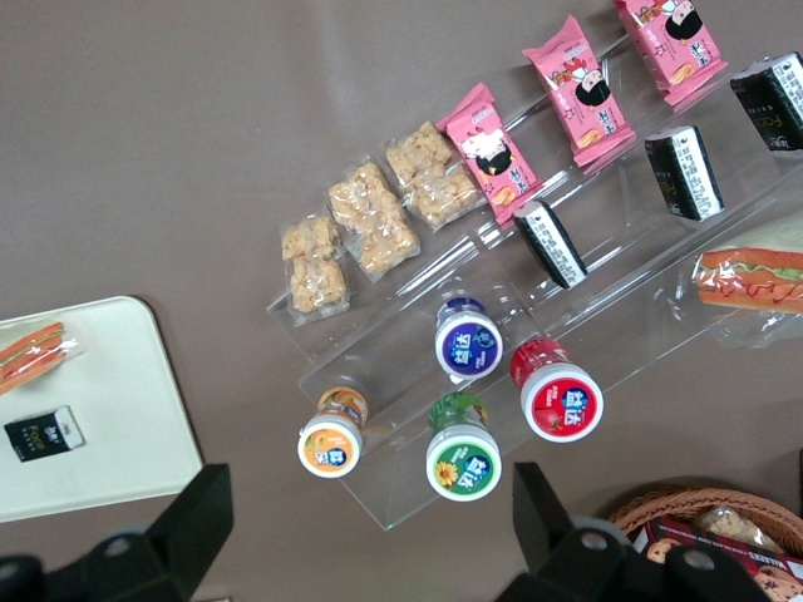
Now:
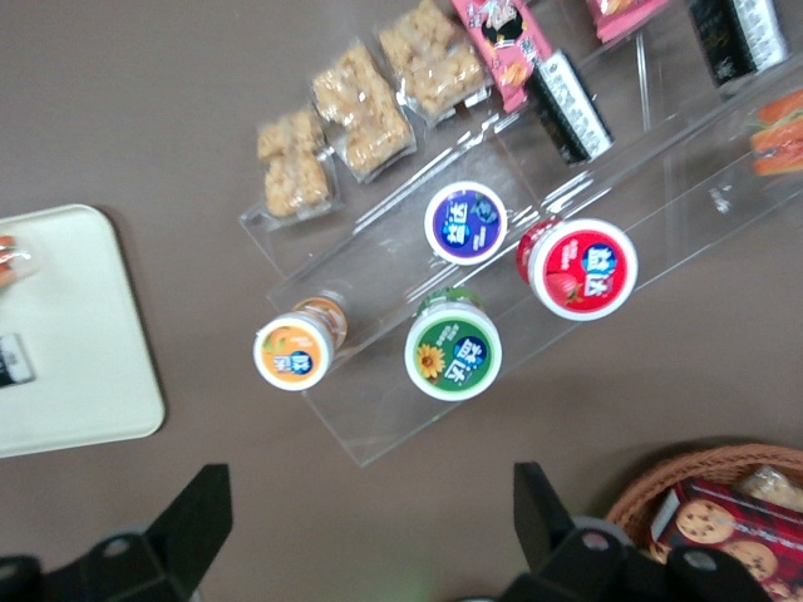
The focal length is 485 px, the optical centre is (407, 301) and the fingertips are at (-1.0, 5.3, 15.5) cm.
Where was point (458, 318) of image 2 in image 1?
[467, 442]
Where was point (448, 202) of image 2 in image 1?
[455, 332]
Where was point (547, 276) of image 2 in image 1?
[535, 411]
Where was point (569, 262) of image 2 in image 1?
[551, 401]
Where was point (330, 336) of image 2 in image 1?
[358, 430]
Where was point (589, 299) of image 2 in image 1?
[567, 427]
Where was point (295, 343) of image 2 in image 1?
[331, 441]
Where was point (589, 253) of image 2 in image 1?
[567, 395]
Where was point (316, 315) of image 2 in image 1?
[347, 414]
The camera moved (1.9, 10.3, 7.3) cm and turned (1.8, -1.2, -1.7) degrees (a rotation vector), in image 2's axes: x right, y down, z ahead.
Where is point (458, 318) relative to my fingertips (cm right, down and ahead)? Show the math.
In image 1: (467, 442)
Lens distortion: small
With the camera's turn undone = (467, 442) rotated by (-1.8, 1.2, 1.7) degrees = (473, 461)
Parallax in y = 461 - 318 = 143 px
Pixels from centre = 461 - 301 = 160 px
Depth = (focal length × move down - pixels from centre × move ahead) / parallax = (485 × 10.3 - 160 × 7.3) / 143 = (4995.5 - 1168) / 143 = 3827.5 / 143 = 26.8 cm
Right of the camera = (x - centre x) × depth / focal length = (458 - 407) × 26.8 / 485 = 2.8 cm
Down from the camera = (y - centre y) × depth / focal length = (318 - 301) × 26.8 / 485 = 0.9 cm
From the fingertips = (right, down, depth) - fingertips = (2.8, 0.9, 26.8) - (-1.0, 5.3, 15.5) = (3.8, -4.4, 11.3) cm
If I closed now, would that point be between the fingertips? no
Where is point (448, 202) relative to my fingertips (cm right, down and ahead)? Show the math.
In image 1: (455, 332)
Lens distortion: small
With the camera's turn undone = (455, 332) rotated by (-1.8, 1.2, 1.7) degrees = (464, 349)
Parallax in y = 349 - 202 = 147 px
Pixels from centre = 349 - 301 = 48 px
Depth = (focal length × move down - pixels from centre × move ahead) / parallax = (485 × 10.3 - 48 × 7.3) / 147 = (4995.5 - 350.4) / 147 = 4645.1 / 147 = 31.6 cm
Right of the camera = (x - centre x) × depth / focal length = (448 - 407) × 31.6 / 485 = 2.7 cm
Down from the camera = (y - centre y) × depth / focal length = (202 - 301) × 31.6 / 485 = -6.5 cm
From the fingertips = (right, down, depth) - fingertips = (2.7, -6.5, 31.6) - (-1.0, 5.3, 15.5) = (3.7, -11.8, 16.1) cm
If I closed now, would that point be between the fingertips? no
